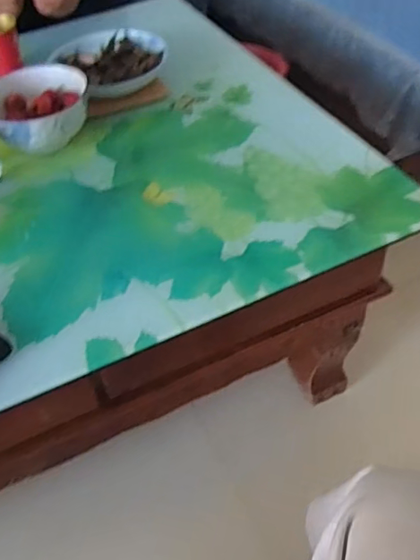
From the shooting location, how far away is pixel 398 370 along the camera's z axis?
1.104 metres

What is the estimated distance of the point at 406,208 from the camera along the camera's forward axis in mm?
644

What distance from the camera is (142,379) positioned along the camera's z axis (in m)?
0.660

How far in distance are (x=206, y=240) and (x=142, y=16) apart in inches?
25.09

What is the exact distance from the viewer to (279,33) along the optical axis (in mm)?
1319

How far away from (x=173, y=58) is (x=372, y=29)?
1.495ft

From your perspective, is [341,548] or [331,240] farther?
[331,240]

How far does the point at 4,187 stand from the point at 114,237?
209mm

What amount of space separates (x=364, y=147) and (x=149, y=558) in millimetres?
710

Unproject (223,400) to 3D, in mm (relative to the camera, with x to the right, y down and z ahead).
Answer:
(23, 216, 1015)

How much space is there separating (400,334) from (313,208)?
0.554 m

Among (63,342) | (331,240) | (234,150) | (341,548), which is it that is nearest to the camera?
(341,548)

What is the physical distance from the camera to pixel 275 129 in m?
0.753

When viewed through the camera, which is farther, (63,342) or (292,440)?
(292,440)

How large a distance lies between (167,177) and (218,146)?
93 millimetres

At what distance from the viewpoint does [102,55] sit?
0.852m

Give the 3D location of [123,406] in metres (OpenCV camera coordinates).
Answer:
(-0.110, 0.156, 0.693)

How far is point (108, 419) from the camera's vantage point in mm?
695

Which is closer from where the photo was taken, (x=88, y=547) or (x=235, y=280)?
(x=235, y=280)

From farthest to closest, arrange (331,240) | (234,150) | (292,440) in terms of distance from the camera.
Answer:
(292,440), (234,150), (331,240)

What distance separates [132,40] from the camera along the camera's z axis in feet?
2.899

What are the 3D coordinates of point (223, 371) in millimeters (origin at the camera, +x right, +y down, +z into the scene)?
(17, 120, 741)

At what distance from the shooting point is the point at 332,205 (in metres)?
0.651
